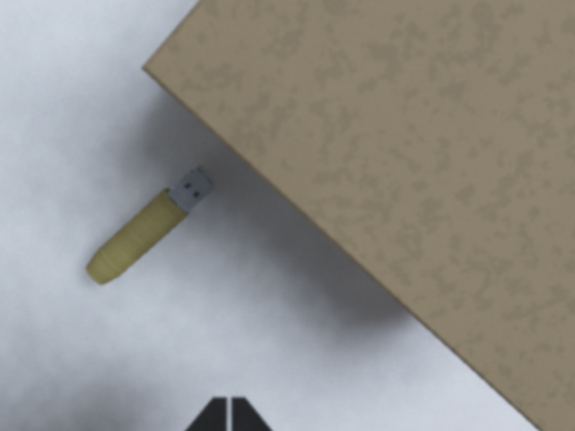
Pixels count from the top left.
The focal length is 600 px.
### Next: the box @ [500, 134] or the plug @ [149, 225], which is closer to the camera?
The box

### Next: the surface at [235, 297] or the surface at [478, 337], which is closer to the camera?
The surface at [478, 337]

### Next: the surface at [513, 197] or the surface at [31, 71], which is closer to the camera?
The surface at [513, 197]

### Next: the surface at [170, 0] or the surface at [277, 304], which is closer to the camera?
The surface at [170, 0]

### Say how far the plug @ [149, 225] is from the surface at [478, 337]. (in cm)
9.6 centimeters

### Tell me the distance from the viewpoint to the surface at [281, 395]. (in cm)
20.3 centimeters

